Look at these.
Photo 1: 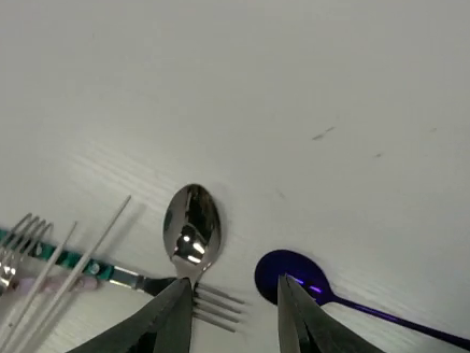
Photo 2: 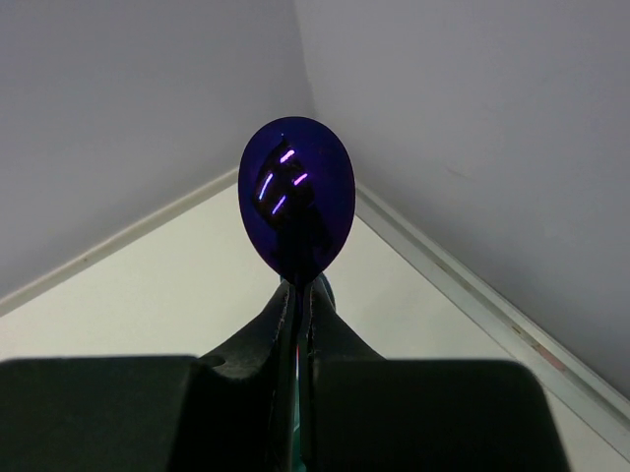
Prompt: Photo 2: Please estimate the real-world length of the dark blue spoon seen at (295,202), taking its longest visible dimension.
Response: Based on the photo, the length of the dark blue spoon seen at (295,202) is estimated at 5.6 centimeters.

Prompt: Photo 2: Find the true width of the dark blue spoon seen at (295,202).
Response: To fit around the dark blue spoon seen at (295,202), the fingers should spread 3.8 centimeters.

